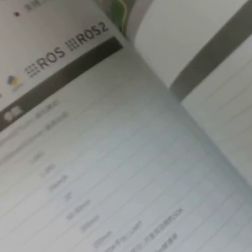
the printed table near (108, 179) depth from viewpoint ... 20.9 centimeters
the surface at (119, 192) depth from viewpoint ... 20.8 centimeters
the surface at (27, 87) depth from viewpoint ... 21.1 centimeters
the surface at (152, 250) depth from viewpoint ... 20.6 centimeters
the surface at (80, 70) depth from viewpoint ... 21.7 centimeters
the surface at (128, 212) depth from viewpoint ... 20.7 centimeters
